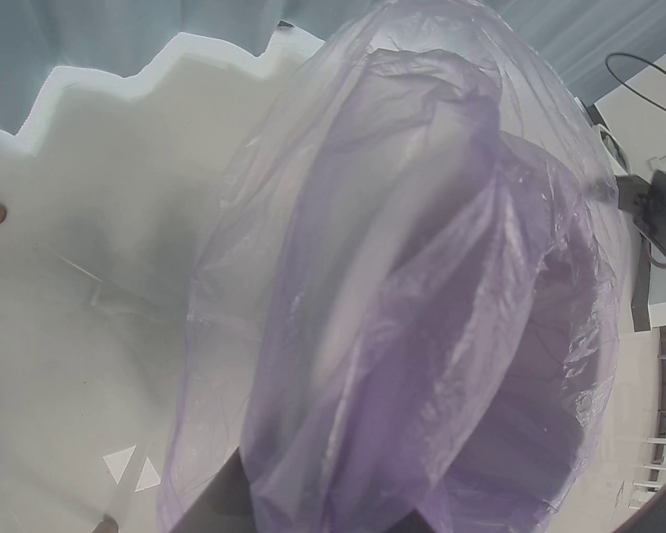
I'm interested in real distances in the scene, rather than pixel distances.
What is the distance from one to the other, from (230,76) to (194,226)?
270 mm

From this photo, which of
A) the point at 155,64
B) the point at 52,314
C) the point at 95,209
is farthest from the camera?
the point at 155,64

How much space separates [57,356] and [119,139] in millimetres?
290

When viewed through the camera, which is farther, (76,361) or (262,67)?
(262,67)

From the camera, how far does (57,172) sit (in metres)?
0.233

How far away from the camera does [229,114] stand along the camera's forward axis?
34.8 cm

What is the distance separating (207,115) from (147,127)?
0.089 m

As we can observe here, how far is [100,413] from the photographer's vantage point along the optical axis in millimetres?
205

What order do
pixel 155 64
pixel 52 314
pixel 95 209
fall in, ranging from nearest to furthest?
pixel 52 314 → pixel 95 209 → pixel 155 64

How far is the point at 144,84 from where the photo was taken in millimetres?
303

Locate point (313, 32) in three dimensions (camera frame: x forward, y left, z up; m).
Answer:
(0.392, 0.022, 0.422)

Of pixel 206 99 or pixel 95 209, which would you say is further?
pixel 206 99

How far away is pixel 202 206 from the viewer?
0.305 m

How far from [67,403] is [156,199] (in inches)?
10.52

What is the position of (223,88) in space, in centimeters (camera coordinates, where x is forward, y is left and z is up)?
(35.4, 16.3, 28.2)

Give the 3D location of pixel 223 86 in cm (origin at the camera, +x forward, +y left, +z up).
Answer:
(35.4, 16.4, 28.7)

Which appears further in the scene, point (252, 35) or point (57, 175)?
point (252, 35)

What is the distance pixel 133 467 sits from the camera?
0.203m

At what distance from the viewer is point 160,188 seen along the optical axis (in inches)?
11.35

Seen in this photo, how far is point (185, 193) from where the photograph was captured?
30.0 centimetres

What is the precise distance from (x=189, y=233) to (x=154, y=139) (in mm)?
151

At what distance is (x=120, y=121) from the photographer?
280 mm

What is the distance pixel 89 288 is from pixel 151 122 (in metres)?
0.242
